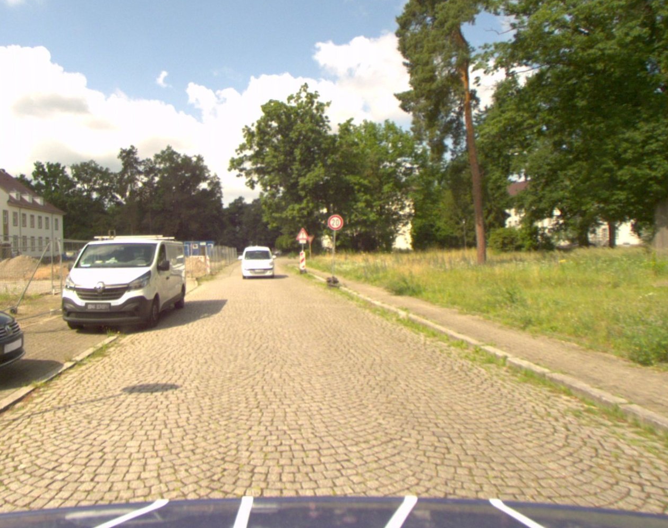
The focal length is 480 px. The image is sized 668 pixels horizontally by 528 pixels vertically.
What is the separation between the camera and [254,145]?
160 feet

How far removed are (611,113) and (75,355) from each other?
39.0 metres

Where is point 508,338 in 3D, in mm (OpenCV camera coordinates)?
(2838, 1252, 8929)

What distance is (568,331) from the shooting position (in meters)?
8.85

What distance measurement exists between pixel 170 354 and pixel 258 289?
11.9 m

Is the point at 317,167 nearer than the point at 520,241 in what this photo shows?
Yes

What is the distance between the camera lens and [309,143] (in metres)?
45.3

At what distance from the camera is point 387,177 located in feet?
192

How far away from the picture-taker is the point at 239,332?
950 cm

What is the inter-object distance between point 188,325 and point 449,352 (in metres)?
5.62

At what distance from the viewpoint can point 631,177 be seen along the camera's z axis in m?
35.1

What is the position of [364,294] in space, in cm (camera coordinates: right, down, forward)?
(82, 100, 1685)

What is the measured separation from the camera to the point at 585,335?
26.7ft

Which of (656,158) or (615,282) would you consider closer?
(615,282)

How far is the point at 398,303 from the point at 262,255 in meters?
15.7

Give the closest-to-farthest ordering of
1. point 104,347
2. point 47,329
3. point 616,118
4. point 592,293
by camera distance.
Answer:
point 104,347 → point 47,329 → point 592,293 → point 616,118

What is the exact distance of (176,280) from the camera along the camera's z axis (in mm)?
12004

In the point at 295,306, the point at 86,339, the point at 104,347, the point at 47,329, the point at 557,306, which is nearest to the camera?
the point at 104,347

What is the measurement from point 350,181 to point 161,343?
48.5m

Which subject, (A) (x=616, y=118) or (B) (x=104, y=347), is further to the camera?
(A) (x=616, y=118)

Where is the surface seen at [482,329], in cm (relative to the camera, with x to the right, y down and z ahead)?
(270, 123, 995)

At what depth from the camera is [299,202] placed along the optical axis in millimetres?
48746

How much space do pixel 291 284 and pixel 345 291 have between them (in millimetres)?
3806
